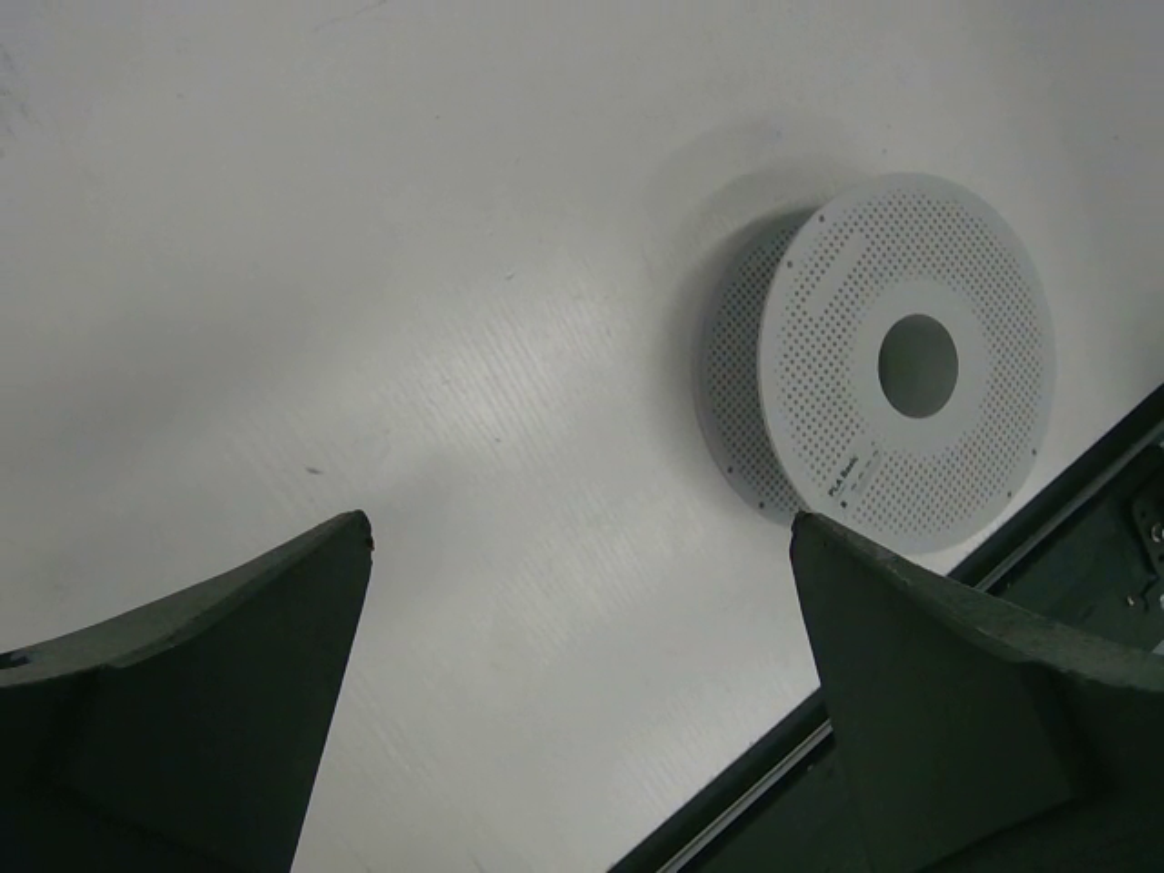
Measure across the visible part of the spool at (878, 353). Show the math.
Real size ≈ 20.0 cm
Endpoints: (709, 311), (1049, 396)
Size in pixels = √((1049 − 709)² + (396 − 311)²) = 350 px
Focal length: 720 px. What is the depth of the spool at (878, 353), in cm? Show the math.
Distance from the camera = focal length × real size ÷ size in pixels = 720 × 20.0 ÷ 350 = 41.1 cm
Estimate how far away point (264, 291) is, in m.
0.32
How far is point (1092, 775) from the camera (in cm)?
6.1
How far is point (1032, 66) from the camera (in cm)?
47.4
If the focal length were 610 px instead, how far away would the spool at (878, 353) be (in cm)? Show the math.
Distance from the camera = focal length × real size ÷ size in pixels = 610 × 20.0 ÷ 350 = 34.9 cm
